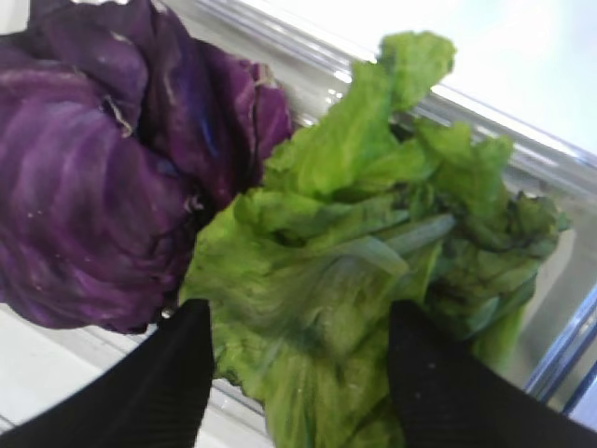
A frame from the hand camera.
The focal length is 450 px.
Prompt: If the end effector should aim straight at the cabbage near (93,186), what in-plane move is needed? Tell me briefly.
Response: Roughly 0.055 m left and 0.035 m up.

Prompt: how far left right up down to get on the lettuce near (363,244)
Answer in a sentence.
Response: The offset is 0.015 m right and 0.027 m up.

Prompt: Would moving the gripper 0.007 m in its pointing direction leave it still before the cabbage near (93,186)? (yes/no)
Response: Yes

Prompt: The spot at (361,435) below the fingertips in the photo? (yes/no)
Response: Yes.

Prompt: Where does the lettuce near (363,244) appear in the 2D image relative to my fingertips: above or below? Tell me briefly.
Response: In the 2D image, the lettuce near (363,244) is above the fingertips.

